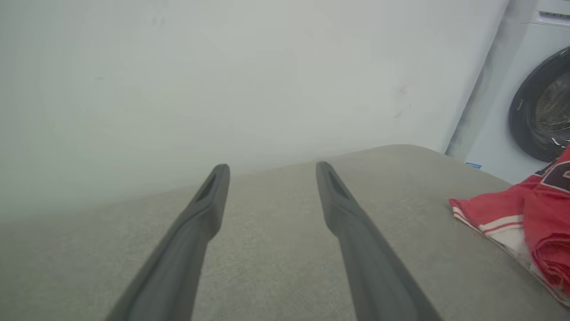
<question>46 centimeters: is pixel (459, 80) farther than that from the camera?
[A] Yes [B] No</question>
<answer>A</answer>
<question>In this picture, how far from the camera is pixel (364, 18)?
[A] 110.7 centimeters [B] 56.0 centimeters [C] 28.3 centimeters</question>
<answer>B</answer>
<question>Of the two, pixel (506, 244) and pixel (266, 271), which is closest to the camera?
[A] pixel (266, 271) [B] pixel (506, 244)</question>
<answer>A</answer>
